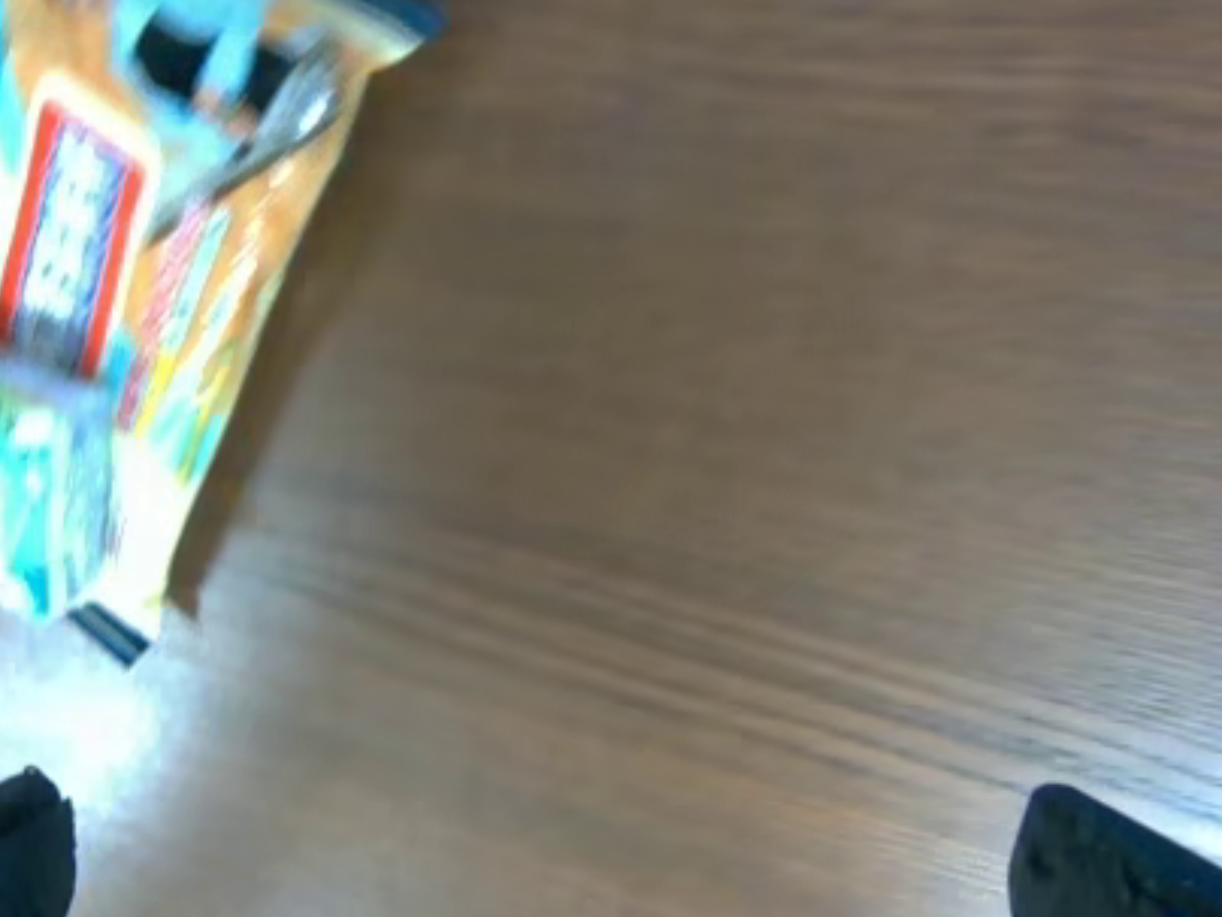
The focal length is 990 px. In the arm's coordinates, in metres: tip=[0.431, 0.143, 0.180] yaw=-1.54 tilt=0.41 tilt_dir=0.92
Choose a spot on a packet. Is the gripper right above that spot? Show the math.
Packet: at (179, 49)
Where the gripper would land: (761, 490)
Gap right in the picture ≈ -0.151 m
Gap up in the picture ≈ 0.116 m
Picture right, in the arm's axes = (cos(yaw), sin(yaw)) = (cos(-1.54), sin(-1.54)) = (0.031, -1.000)
Picture up, in the arm's axes = (-sin(yaw), cos(yaw)) = (1.000, 0.031)
Move = gap right × picture right + gap up × picture up = -0.151 × (0.031, -1.000) + 0.116 × (1.000, 0.031) = (0.111, 0.155) m
Goal = tip + move = (0.431, 0.143) + (0.111, 0.155) = (0.542, 0.298) m
Distance to move = √(0.111² + 0.155²) = 0.191 m
Lined up (within 0.02 m)? 0.191 ≥ 0.02, so no
